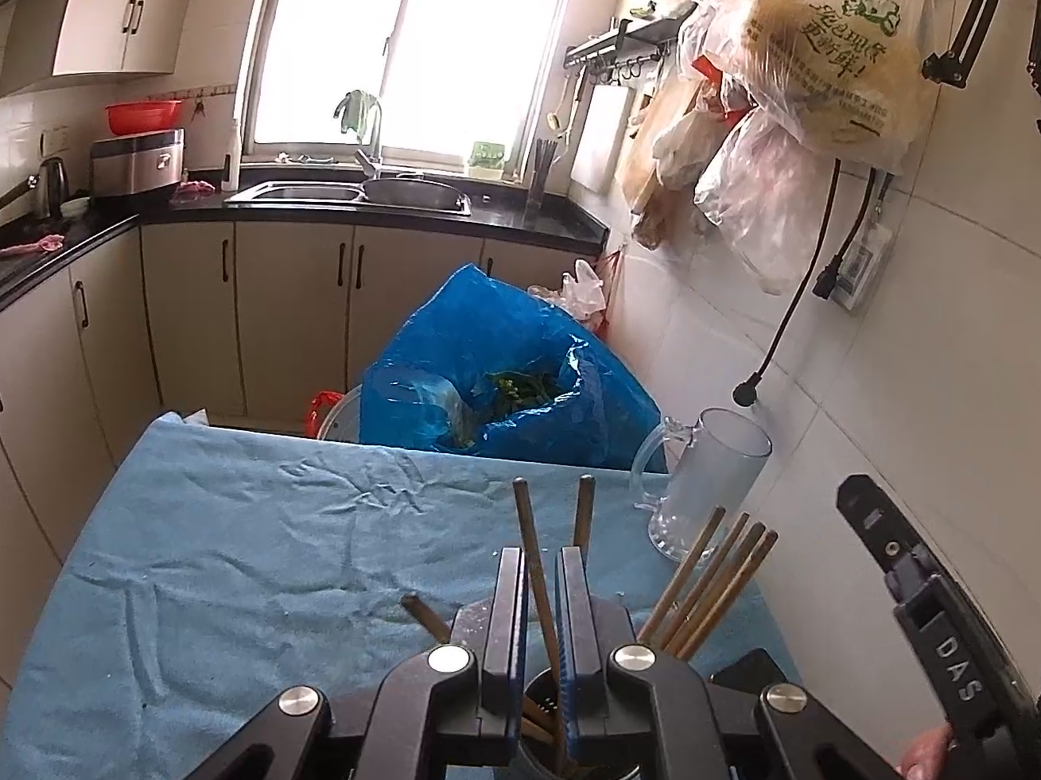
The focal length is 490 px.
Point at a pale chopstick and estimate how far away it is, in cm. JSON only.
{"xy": [681, 576], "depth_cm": 25.7}
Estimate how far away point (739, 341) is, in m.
0.73
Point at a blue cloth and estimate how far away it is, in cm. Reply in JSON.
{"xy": [235, 569], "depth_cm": 35.0}
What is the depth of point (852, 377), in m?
0.50
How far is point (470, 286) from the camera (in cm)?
70.6
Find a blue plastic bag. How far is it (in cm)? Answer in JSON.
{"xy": [429, 393], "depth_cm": 72.6}
